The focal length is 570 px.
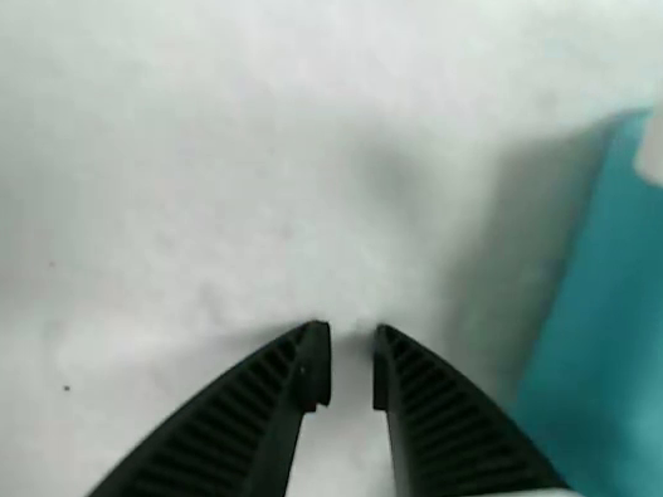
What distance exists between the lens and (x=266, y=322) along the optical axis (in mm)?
148

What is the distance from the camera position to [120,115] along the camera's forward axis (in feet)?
0.421

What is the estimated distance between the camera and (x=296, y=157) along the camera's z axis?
0.131 meters

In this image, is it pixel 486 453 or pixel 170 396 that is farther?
pixel 170 396

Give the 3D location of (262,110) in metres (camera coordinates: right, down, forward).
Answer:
(-0.015, -0.031, 0.127)

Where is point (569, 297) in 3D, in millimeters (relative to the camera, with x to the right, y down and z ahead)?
(56, 11, 131)

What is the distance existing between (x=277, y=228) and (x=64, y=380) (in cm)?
7.3

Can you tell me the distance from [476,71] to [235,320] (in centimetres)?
8.4

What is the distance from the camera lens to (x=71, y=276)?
0.144 meters

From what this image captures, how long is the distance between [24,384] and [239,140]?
91 mm

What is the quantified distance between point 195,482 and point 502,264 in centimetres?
9.0

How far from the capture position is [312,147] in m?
0.130

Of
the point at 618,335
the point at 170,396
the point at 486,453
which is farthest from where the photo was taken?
the point at 170,396

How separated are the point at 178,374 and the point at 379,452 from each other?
0.062 meters

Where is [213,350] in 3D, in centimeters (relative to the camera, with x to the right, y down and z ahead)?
(-3.1, 2.7, 15.1)

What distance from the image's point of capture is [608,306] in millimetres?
119

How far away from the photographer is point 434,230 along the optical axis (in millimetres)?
138

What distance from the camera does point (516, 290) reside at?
14.4 centimetres

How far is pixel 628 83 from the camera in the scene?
0.402ft

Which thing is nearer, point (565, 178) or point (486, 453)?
point (486, 453)

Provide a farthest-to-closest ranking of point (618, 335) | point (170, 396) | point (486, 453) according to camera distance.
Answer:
1. point (170, 396)
2. point (618, 335)
3. point (486, 453)

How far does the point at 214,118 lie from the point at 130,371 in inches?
2.86
